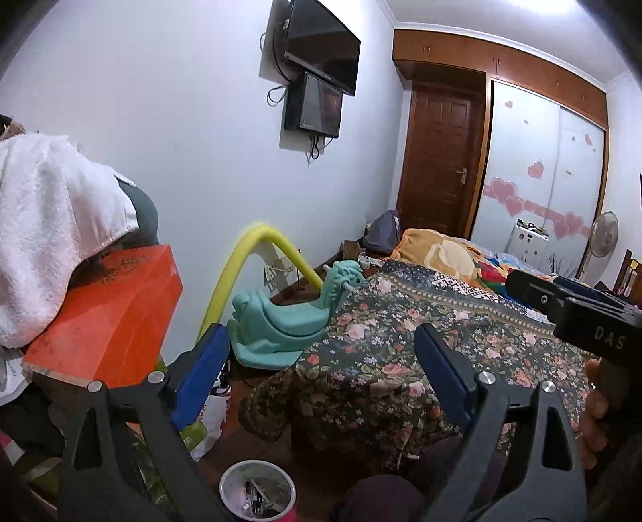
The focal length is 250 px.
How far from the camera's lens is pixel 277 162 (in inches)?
42.16

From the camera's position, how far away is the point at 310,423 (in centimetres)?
45.4

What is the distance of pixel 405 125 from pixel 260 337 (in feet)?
9.611

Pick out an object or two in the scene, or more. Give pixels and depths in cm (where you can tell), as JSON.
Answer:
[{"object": "white towel", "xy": [48, 237]}, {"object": "orange box", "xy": [108, 313]}, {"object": "floral bedspread", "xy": [405, 353], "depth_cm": 50.3}]

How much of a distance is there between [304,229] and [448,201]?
84.37 inches

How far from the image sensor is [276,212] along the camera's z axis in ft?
3.861

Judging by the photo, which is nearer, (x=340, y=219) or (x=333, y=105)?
(x=333, y=105)

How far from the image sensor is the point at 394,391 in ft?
1.317

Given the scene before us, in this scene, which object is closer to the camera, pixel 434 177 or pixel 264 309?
pixel 264 309

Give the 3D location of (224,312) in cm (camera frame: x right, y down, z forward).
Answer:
(-42.7, 23.7, 100.6)

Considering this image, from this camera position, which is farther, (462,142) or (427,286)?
(462,142)

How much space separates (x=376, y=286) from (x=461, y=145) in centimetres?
267.1

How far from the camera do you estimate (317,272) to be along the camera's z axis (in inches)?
70.25

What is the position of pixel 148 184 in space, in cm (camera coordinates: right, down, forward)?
(-51.6, -22.3, 57.9)

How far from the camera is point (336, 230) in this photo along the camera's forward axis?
1.866 metres

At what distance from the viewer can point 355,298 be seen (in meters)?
0.698

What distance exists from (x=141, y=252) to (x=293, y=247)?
0.925 m

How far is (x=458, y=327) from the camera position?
1.926 ft
